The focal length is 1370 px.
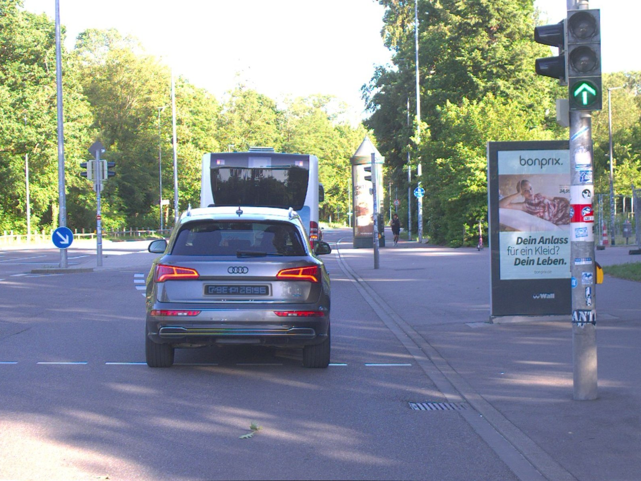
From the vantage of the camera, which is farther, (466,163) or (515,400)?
(466,163)

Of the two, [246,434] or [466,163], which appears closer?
[246,434]

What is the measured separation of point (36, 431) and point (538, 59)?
67.2 m

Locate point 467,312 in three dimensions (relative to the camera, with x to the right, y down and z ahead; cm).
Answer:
(224, 109, 2103)

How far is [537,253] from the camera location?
60.4 feet

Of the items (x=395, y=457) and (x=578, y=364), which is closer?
(x=395, y=457)

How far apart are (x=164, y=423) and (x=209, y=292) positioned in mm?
2665

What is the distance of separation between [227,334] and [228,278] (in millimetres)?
518

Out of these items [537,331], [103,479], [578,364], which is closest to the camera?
[103,479]

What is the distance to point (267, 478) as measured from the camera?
8.30 m

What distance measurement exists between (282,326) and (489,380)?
2.09m

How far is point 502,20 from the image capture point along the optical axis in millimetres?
73806

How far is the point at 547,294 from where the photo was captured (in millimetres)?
18392

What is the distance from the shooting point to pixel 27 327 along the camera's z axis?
19034mm

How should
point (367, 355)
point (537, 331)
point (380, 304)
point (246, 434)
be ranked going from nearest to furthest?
point (246, 434), point (367, 355), point (537, 331), point (380, 304)

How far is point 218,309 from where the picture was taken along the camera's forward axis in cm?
1286

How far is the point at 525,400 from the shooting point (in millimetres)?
11799

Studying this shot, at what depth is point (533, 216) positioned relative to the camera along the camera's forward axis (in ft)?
60.3

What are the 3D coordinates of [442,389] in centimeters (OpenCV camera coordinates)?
(114, 137, 1276)

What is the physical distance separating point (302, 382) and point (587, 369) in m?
2.82

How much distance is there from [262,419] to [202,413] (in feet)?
1.64

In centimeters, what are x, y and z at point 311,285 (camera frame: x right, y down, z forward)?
(-8, 43, 1301)

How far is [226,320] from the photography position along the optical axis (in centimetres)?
1283
